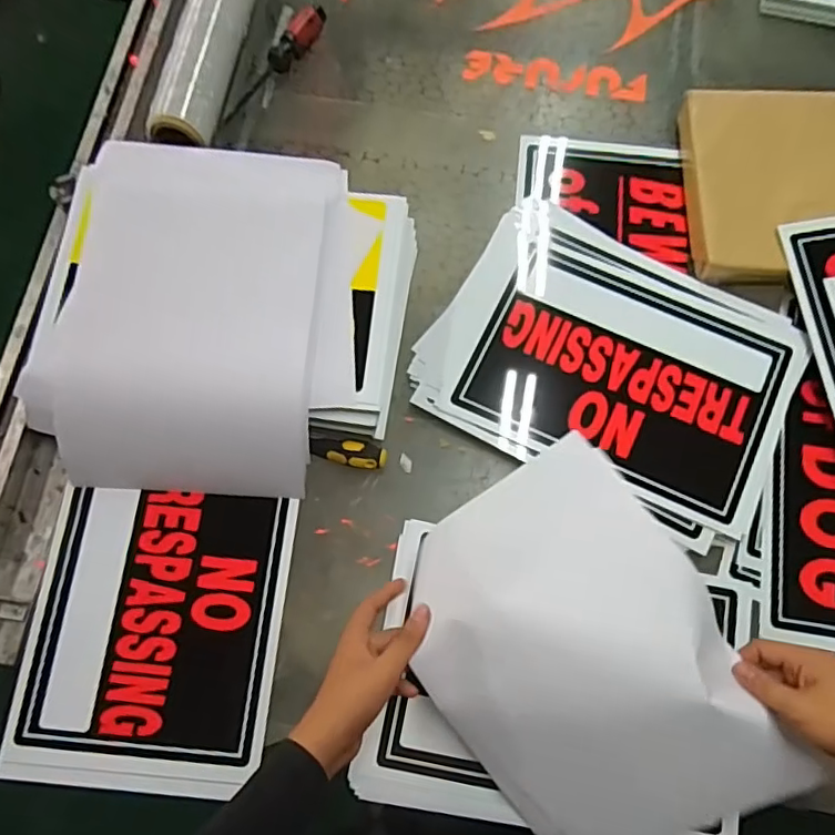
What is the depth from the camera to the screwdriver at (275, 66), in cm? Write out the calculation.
Opposite edges: (310, 5), (227, 125)
Actual size across the line of sight ≈ 18.8 cm
Size in pixels = √((310 − 227)² + (125 − 5)²) = 146 px
Focal length ≈ 630 px
Depth = focal length × actual size / size in pixels = 630 × 18.8 / 146 = 81.1 cm
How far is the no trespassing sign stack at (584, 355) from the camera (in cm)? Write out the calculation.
Opposite edges: (429, 327), (761, 496)
Actual size across the line of sight ≈ 42.3 cm
Size in pixels = √((761 − 429)² + (496 − 327)²) = 373 px
Depth = focal length × actual size / size in pixels = 630 × 42.3 / 373 = 71.4 cm
